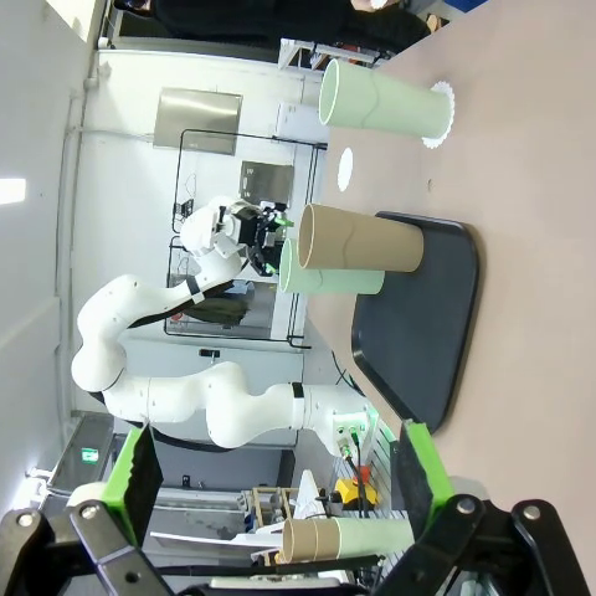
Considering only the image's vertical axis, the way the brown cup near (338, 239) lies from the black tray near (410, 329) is up.
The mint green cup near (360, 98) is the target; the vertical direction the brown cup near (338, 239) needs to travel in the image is up.
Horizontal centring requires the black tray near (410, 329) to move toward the left.
